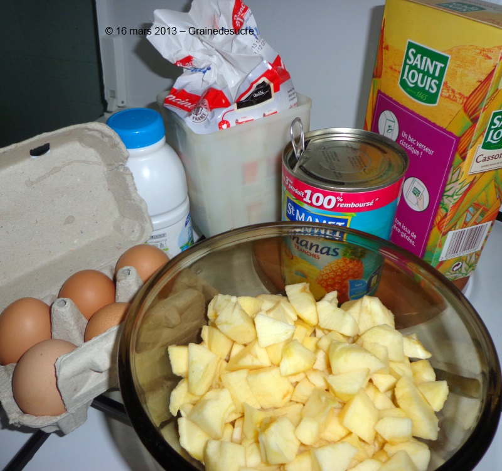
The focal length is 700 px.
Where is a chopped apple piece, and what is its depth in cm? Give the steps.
Pixel: (416, 409)
Edges: (399, 378), (434, 439)
Span in the image = √((434 - 399)² + (439 - 378)²) = 70 px
Real span ≈ 4.1 cm
Depth = focal length · real span / span in the image = 700 · 4.1 / 70 = 41.0 cm
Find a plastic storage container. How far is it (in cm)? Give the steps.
Pixel: (234, 167)
Edges: (191, 203), (311, 105)
Span in the image = √((311 - 191)² + (203 - 105)²) = 155 px
Real span ≈ 12.3 cm
Depth = focal length · real span / span in the image = 700 · 12.3 / 155 = 55.5 cm
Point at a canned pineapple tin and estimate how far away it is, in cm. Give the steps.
Pixel: (339, 204)
Edges: (320, 297), (349, 129)
Span in the image = √((349 - 320)² + (297 - 129)²) = 170 px
Real span ≈ 11.6 cm
Depth = focal length · real span / span in the image = 700 · 11.6 / 170 = 47.8 cm
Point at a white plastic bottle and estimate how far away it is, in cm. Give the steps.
Pixel: (157, 177)
Edges: (133, 108), (182, 250)
Span in the image = √((182 - 133)² + (250 - 108)²) = 150 px
Real span ≈ 11.4 cm
Depth = focal length · real span / span in the image = 700 · 11.4 / 150 = 53.2 cm
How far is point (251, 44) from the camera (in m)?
0.538
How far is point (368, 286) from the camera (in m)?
0.492
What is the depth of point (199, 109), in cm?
52.4
